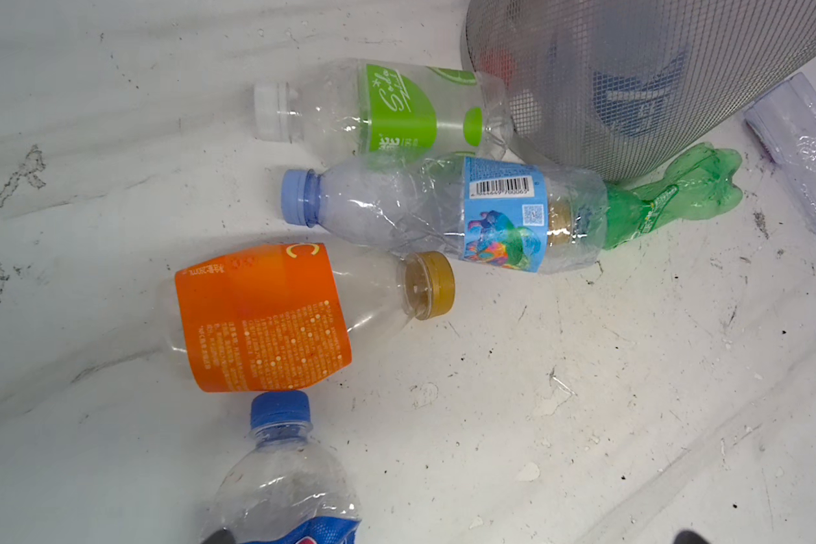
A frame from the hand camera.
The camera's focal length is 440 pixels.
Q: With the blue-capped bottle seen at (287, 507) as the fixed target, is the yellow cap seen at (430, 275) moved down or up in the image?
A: Down.
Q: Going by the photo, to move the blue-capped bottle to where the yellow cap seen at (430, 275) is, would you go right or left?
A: Right.
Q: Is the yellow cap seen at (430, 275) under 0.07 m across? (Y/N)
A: Y.
